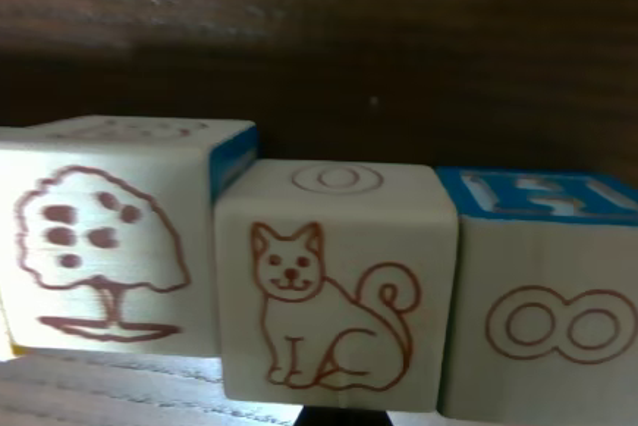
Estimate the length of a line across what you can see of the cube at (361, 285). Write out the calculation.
Actual size ≈ 2.8 cm
Endpoints: (219, 280), (449, 289)
Apparent size = √((449 − 219)² + (289 − 280)²) = 230 px
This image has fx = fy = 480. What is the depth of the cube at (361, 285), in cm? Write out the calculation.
Depth = focal length × actual size / apparent size = 480 × 2.8 / 230 = 5.8 cm
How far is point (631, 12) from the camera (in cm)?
7.4
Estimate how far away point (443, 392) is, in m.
0.064
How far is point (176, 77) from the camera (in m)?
0.080
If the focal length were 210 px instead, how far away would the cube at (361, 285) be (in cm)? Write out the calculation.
Depth = focal length × actual size / apparent size = 210 × 2.8 / 230 = 2.6 cm
